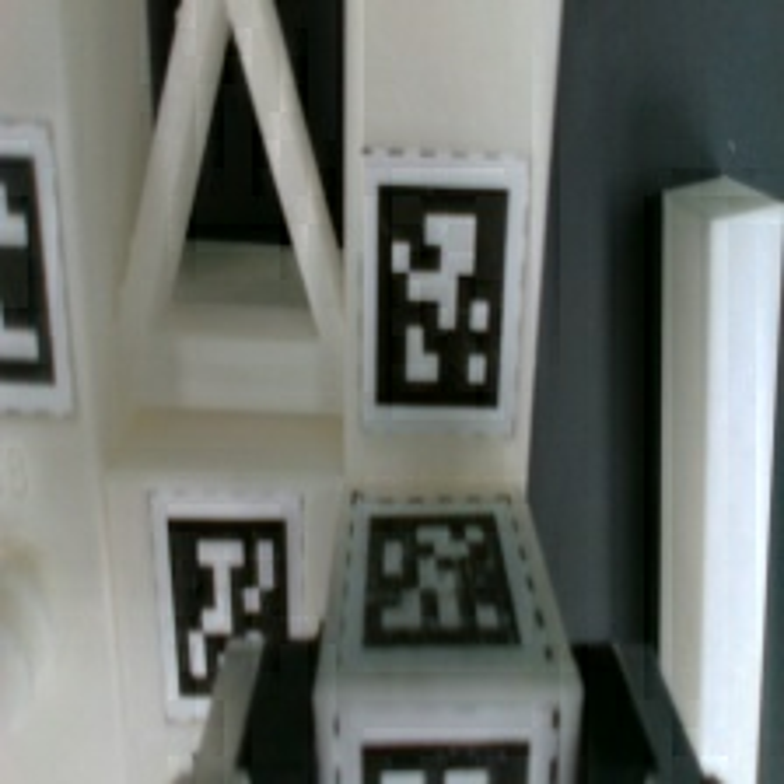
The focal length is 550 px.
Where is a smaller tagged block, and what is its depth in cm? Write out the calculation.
Pixel: (229, 568)
Opposite edges: (162, 606), (302, 596)
Apparent size = √((302 − 162)² + (606 − 596)²) = 140 px
True size ≈ 2.5 cm
Distance from the camera = focal length × true size ÷ apparent size = 550 × 2.5 ÷ 140 = 9.8 cm
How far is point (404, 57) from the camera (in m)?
0.082
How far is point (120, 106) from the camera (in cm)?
9.8
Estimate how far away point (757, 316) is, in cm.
15.9
